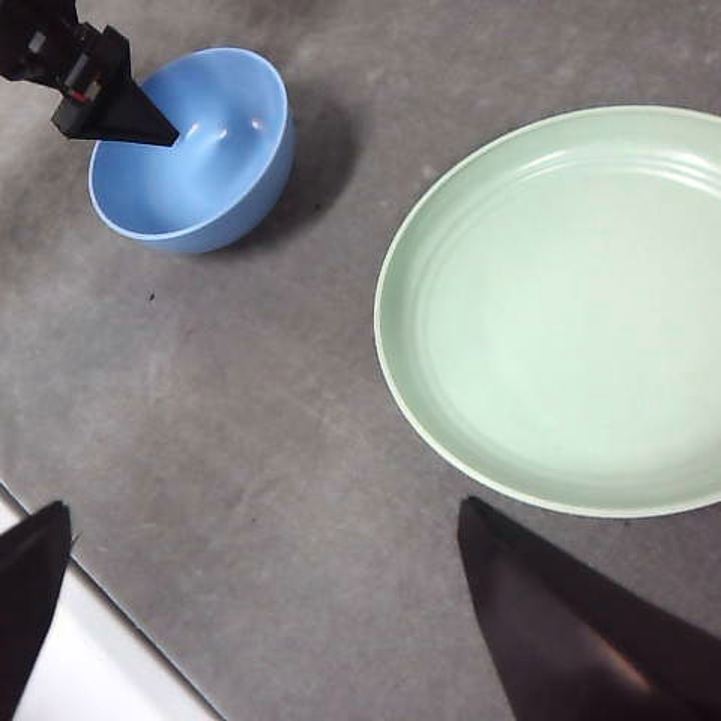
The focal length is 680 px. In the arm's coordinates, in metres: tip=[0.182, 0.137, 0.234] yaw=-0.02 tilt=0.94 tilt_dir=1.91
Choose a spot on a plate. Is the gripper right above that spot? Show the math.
Plate: at (567, 301)
Spot straight below the gripper: (475, 638)
Offset right in the picture ≈ 0.064 m
Offset up in the picture ≈ 0.148 m
Picture right, in the arm's axes = (cos(yaw), sin(yaw)) = (cos(-0.02), sin(-0.02)) = (1.000, -0.020)
Picture up, in the arm's axes = (-sin(yaw), cos(yaw)) = (0.020, 1.000)
Move = offset right × picture right + offset up × picture up = 0.064 × (1.000, -0.020) + 0.148 × (0.020, 1.000) = (0.067, 0.147) m
Target = tip + move = (0.182, 0.137) + (0.067, 0.147) = (0.249, 0.284) m
Length of the move = √(0.067² + 0.147²) = 0.162 m
Lined up (within 0.02 m)? 0.162 ≥ 0.02, so no
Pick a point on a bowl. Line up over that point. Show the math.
Bowl: at (202, 149)
Spot straight below the gripper: (475, 638)
Offset right in the picture ≈ -0.134 m
Offset up in the picture ≈ 0.308 m
Picture right, in the arm's axes = (cos(yaw), sin(yaw)) = (cos(-0.02), sin(-0.02)) = (1.000, -0.020)
Picture up, in the arm's axes = (-sin(yaw), cos(yaw)) = (0.020, 1.000)
Move = offset right × picture right + offset up × picture up = -0.134 × (1.000, -0.020) + 0.308 × (0.020, 1.000) = (-0.128, 0.311) m
Target = tip + move = (0.182, 0.137) + (-0.128, 0.311) = (0.054, 0.448) m
Length of the move = √((-0.128)² + 0.311²) = 0.336 m
Lined up to begin with (within 0.02 m)? 0.336 ≥ 0.02, so no
